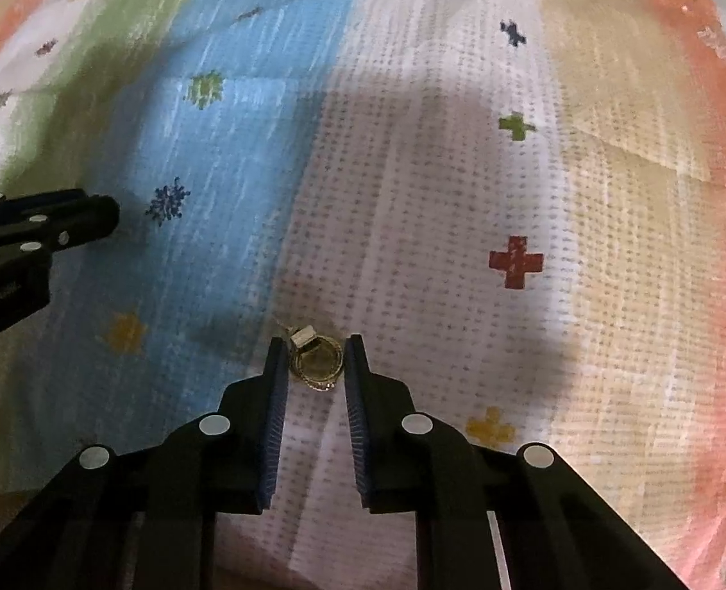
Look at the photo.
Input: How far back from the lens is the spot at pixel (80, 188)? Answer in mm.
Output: 155
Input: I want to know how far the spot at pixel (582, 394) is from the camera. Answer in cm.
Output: 12.3
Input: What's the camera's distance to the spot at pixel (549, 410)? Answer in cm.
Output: 12.3
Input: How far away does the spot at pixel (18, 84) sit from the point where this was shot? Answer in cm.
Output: 17.5
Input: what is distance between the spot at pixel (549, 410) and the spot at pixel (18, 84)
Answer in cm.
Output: 37.5
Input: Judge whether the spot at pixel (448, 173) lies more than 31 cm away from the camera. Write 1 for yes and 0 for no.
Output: 0
